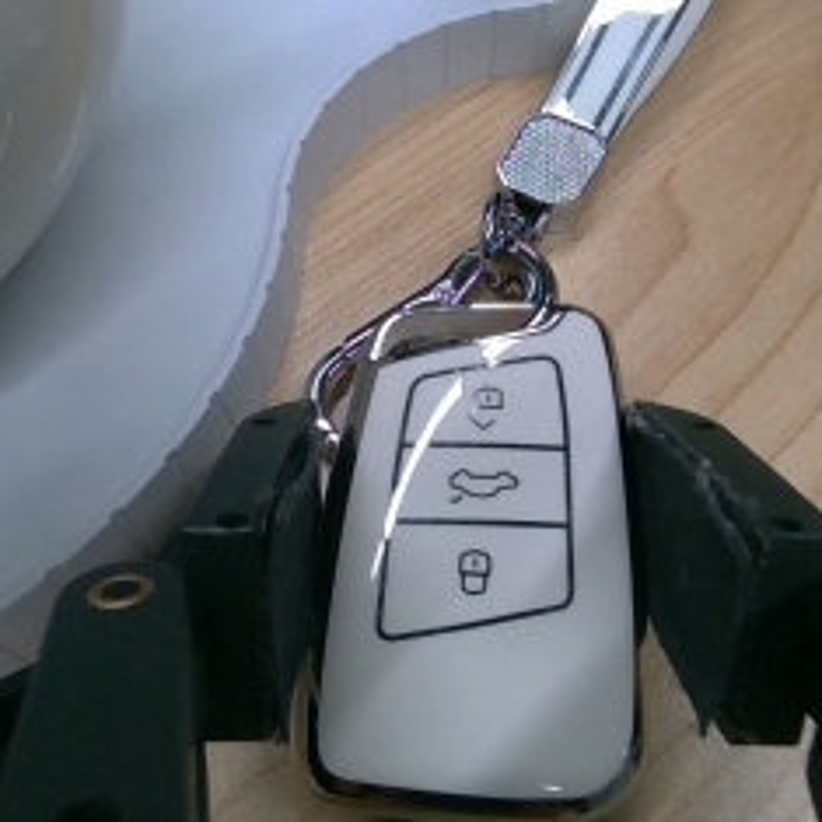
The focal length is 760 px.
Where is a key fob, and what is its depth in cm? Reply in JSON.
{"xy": [473, 704], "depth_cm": 7.6}
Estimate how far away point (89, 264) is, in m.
0.118
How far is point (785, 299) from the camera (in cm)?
13.0
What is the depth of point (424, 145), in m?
0.148
